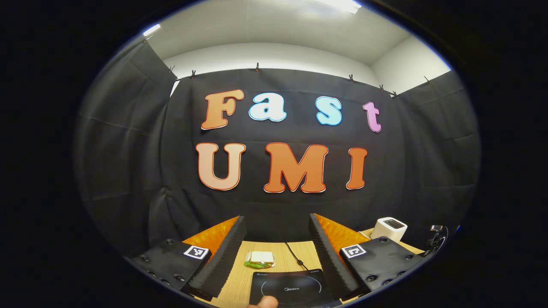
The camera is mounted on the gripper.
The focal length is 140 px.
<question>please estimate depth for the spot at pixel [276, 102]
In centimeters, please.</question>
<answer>Around 82.9 cm.</answer>
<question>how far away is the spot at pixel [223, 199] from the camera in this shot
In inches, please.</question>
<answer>Around 28.3 in.</answer>
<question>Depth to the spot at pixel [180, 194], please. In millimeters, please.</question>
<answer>Around 693 mm.</answer>
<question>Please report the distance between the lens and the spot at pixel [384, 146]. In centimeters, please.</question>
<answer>Around 78.7 cm.</answer>
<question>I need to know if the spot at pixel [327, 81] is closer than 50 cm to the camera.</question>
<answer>No.</answer>
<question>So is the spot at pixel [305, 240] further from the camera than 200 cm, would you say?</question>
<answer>No.</answer>
